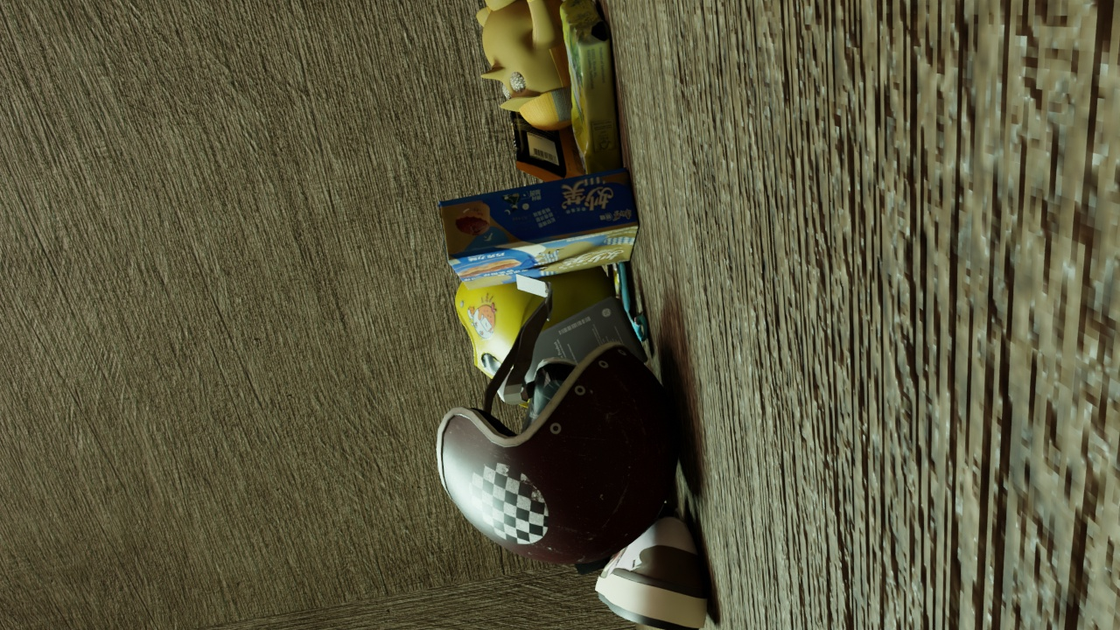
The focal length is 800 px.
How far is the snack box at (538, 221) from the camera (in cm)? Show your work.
Edge pixels: (445, 247), (636, 212)
True span ~ 21.9 cm
Span in the image = sqrt((636 - 445)**2 + (247 - 212)**2) = 194 px
Depth = focal length * true span / span in the image = 800 * 21.9 / 194 = 90.3 cm
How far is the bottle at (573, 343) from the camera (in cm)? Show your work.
Edge pixels: (498, 392), (642, 345)
True span ~ 17.7 cm
Span in the image = sqrt((642 - 498)**2 + (392 - 345)**2) = 151 px
Depth = focal length * true span / span in the image = 800 * 17.7 / 151 = 93.8 cm
